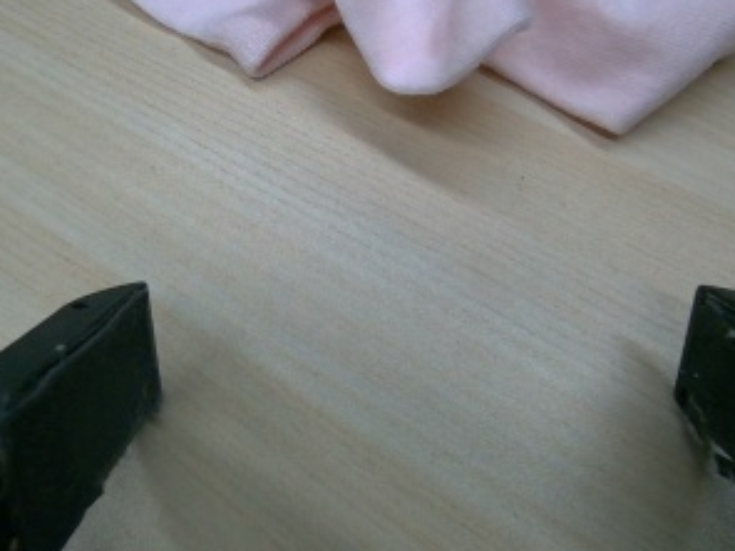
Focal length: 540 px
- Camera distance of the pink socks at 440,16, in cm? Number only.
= 11.1
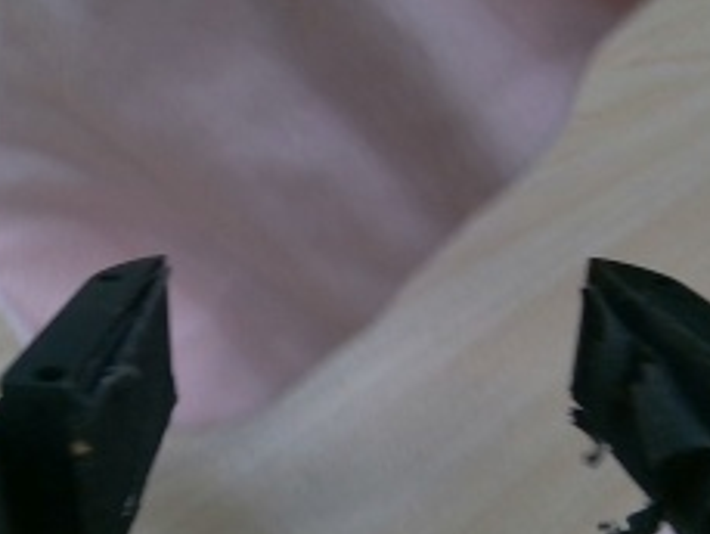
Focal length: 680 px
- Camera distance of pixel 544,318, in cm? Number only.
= 22.0
